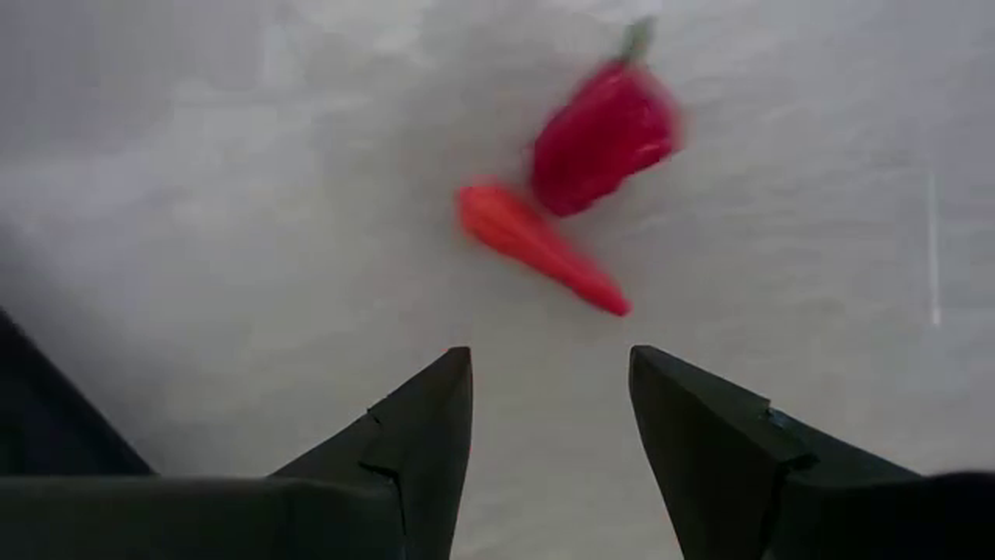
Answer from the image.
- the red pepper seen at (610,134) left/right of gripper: Right
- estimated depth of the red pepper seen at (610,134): 12 cm
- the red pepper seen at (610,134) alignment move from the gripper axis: Right: 1 cm; up: 5 cm
